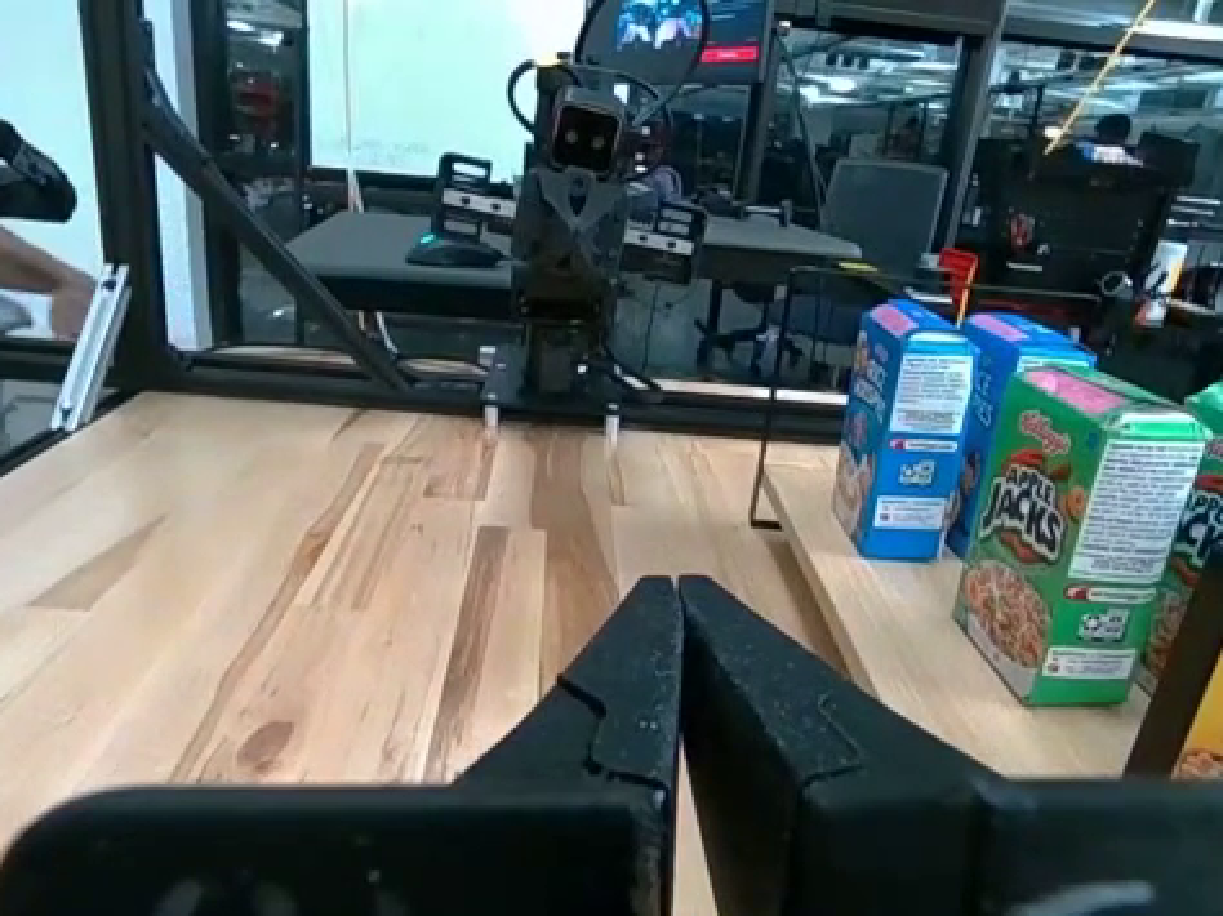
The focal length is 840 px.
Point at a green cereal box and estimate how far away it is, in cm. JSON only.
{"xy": [1095, 460], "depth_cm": 30.2}
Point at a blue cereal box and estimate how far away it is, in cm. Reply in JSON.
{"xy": [917, 359], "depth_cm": 41.4}
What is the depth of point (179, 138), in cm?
66.6
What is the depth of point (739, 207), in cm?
137.1
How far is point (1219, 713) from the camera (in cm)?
26.2
